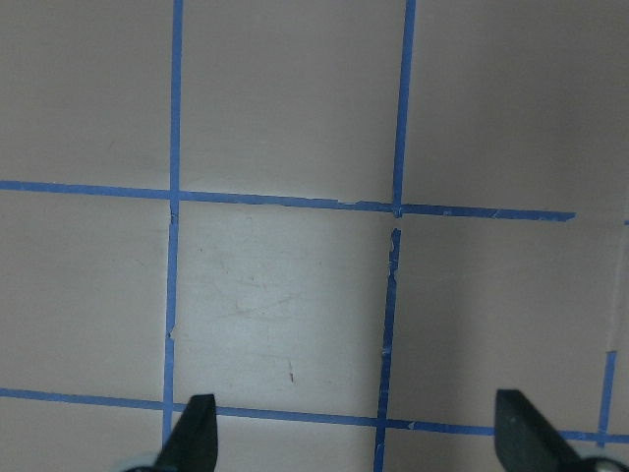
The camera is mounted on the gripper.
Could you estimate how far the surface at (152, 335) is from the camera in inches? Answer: 20.0
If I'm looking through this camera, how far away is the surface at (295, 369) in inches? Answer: 19.9
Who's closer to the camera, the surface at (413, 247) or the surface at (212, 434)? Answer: surface at (212, 434)
